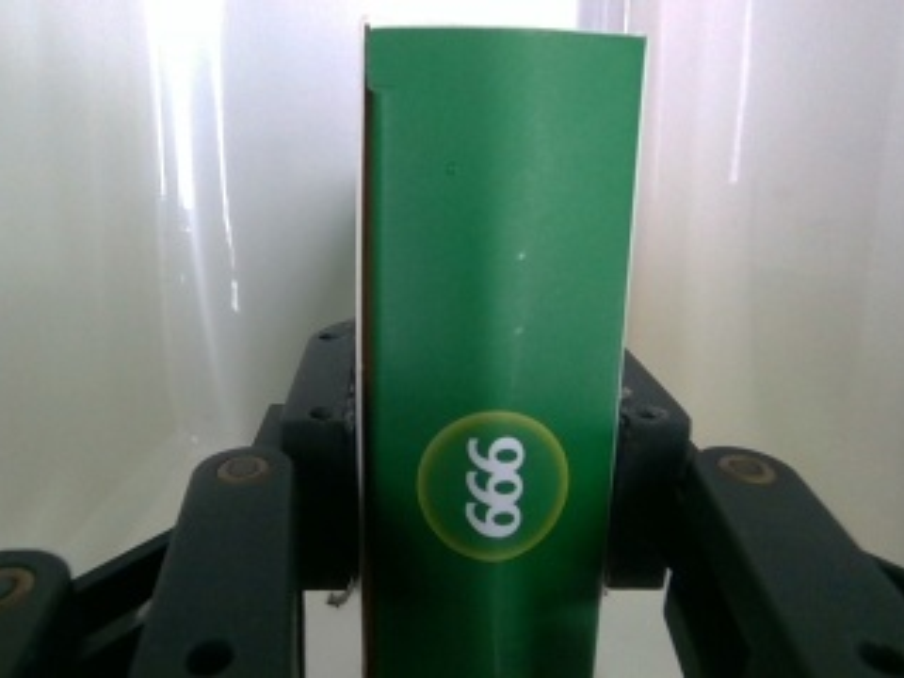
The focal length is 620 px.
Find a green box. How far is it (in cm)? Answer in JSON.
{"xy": [504, 105], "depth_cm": 5.9}
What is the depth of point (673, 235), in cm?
20.3
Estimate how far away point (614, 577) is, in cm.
8.0
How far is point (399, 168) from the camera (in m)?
0.061
